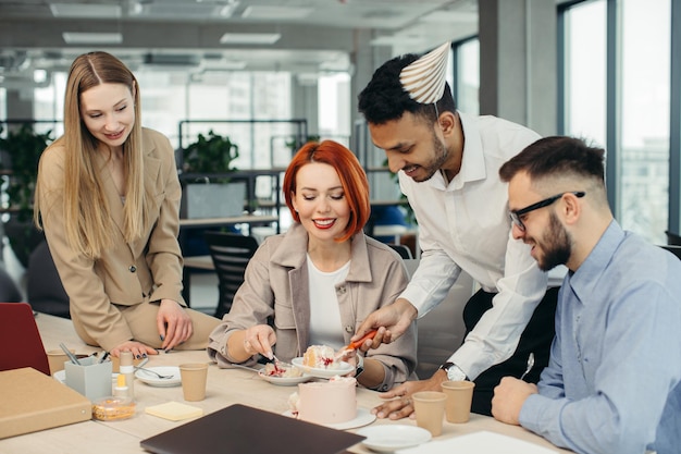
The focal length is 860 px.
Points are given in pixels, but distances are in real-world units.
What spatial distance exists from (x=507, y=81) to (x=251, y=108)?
2.75m

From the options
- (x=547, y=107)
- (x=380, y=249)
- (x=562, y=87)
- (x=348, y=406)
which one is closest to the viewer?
(x=348, y=406)

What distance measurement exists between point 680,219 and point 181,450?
7.39 meters

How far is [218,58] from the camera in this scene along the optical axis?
8.70 metres

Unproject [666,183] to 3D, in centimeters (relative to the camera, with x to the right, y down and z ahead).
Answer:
(313, -42, 823)

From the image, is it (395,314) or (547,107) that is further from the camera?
(547,107)

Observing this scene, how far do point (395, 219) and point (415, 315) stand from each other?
20.8 ft

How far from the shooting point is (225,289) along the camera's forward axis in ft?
17.5

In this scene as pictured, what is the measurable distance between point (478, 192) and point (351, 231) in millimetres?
394

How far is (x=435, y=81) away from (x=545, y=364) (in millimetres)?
964

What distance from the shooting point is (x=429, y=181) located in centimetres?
251

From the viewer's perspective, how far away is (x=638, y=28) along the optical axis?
838cm

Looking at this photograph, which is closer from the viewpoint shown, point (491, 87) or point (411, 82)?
point (411, 82)

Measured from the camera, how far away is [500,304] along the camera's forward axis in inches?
89.0

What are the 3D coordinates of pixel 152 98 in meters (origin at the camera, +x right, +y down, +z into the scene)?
(-1.87, -1.28, 8.54)

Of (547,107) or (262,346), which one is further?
(547,107)

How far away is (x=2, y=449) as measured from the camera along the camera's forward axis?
168cm

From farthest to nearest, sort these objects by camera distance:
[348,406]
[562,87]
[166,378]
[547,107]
[562,87]
[547,107]
[166,378]
[348,406]

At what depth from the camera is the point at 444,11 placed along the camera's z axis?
356 inches

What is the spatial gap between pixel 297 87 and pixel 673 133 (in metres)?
3.73

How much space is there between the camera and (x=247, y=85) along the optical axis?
8844mm

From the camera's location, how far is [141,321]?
279cm

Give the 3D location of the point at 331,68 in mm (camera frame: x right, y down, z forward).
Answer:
(-96, -1647, 8891)
